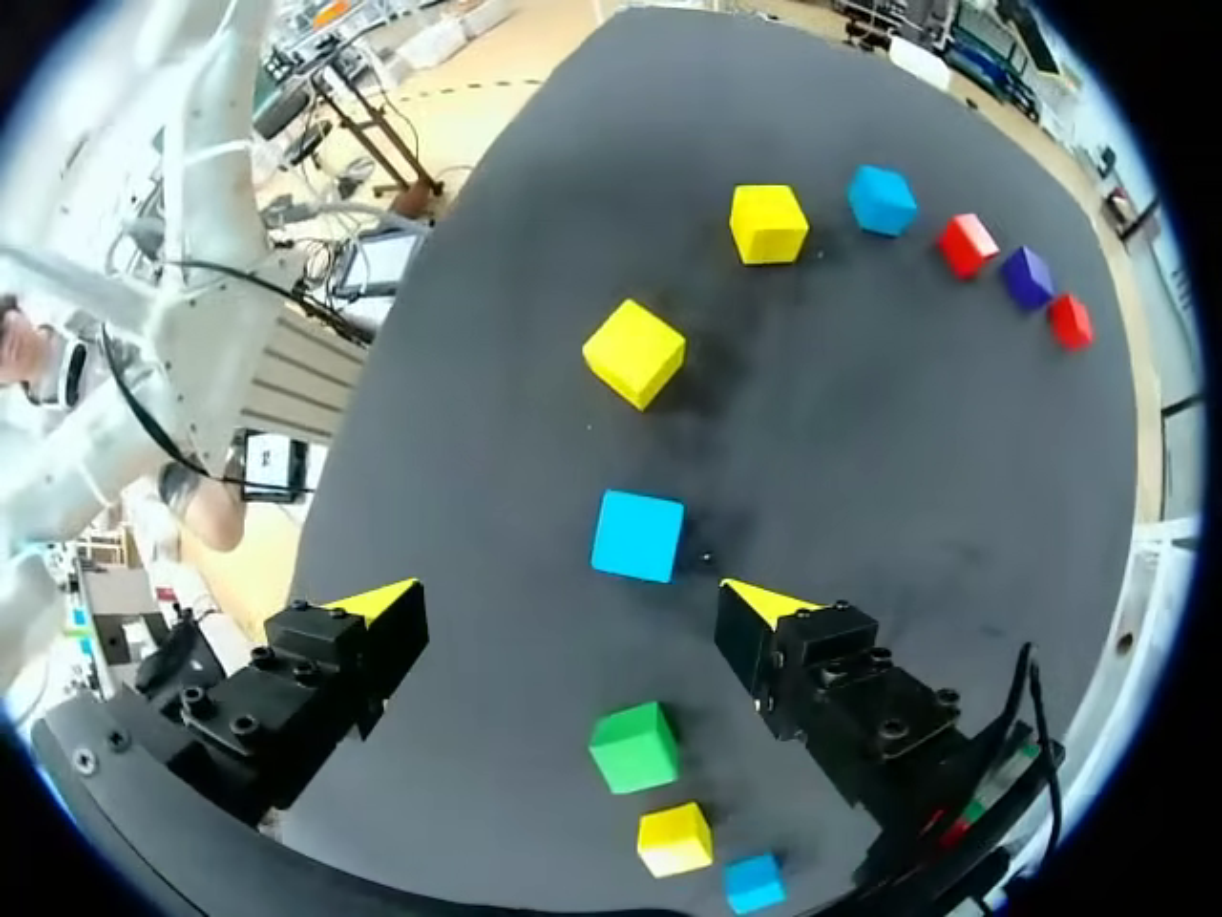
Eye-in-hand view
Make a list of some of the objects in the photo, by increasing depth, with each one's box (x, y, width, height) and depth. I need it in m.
green cube: [590, 703, 88, 92]; 0.128 m
blue cube: [590, 491, 94, 92]; 0.143 m
blue cube: [848, 164, 70, 73]; 0.143 m
yellow cube: [729, 185, 81, 81]; 0.152 m
yellow cube: [582, 300, 103, 111]; 0.154 m

